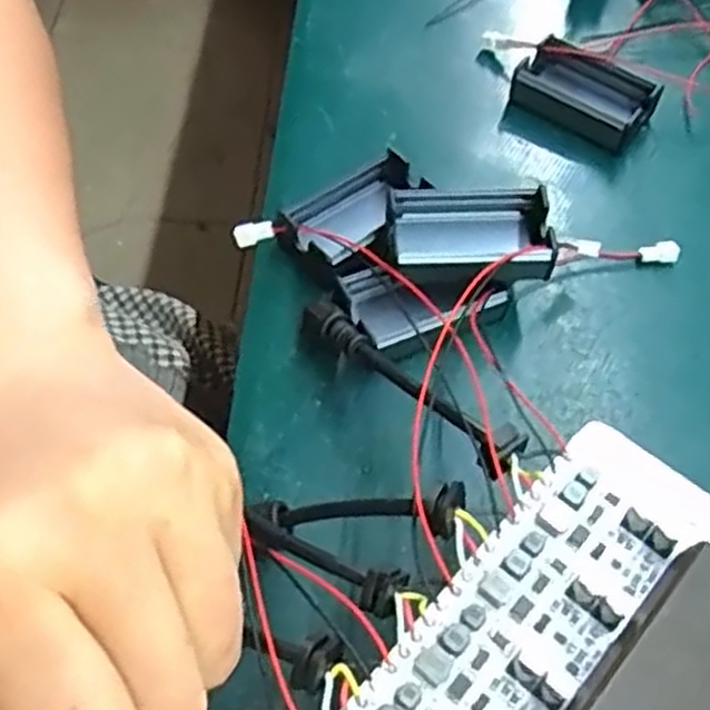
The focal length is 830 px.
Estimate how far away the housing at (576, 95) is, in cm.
33.8
